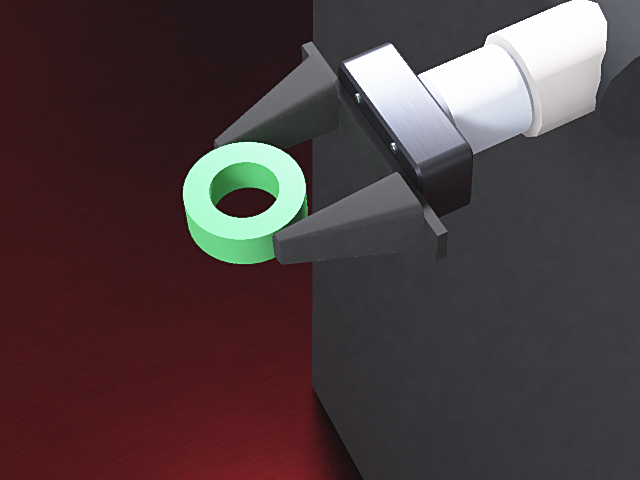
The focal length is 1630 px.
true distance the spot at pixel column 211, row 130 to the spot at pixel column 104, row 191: 0.17 m
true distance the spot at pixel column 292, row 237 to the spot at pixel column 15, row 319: 1.36 m
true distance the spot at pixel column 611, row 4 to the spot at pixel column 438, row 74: 0.09 m
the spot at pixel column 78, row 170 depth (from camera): 2.16 m
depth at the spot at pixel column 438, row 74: 0.76 m
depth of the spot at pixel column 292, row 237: 0.72 m
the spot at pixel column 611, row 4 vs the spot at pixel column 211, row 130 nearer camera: the spot at pixel column 611, row 4
